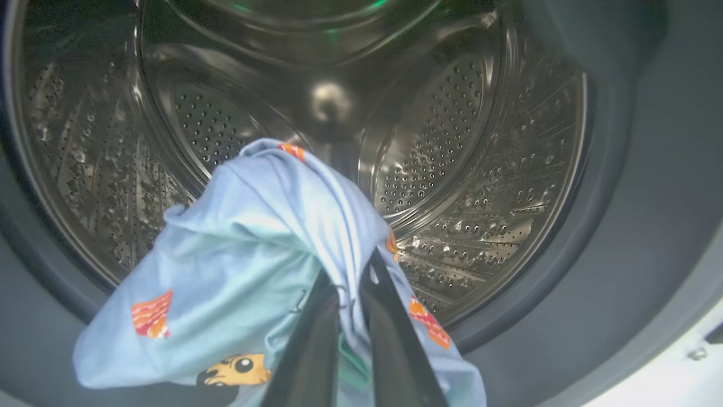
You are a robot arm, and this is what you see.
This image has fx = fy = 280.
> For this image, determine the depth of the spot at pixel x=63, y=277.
0.152 metres
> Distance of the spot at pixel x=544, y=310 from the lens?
0.155 metres
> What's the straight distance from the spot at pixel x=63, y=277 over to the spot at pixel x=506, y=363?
0.265 metres
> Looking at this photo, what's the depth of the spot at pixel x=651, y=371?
0.131 metres
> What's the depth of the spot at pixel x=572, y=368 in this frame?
0.131 metres
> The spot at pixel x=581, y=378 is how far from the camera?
0.126 metres
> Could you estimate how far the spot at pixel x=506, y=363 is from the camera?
0.165 metres
